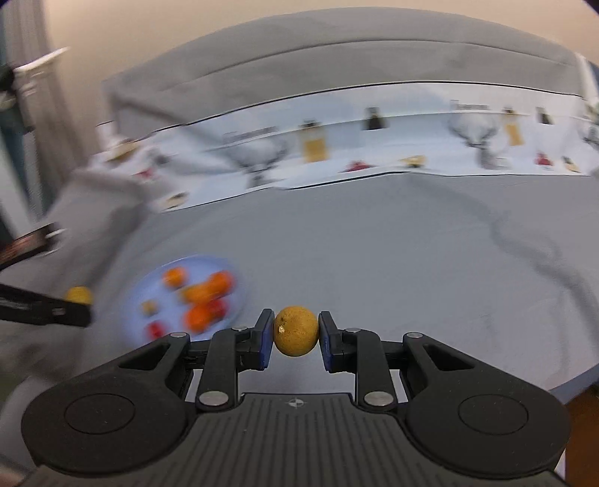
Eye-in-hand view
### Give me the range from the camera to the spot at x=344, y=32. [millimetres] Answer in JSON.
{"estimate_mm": 542}

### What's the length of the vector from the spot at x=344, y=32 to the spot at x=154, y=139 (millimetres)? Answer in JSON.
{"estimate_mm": 585}

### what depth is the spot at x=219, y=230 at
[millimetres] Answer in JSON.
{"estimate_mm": 561}

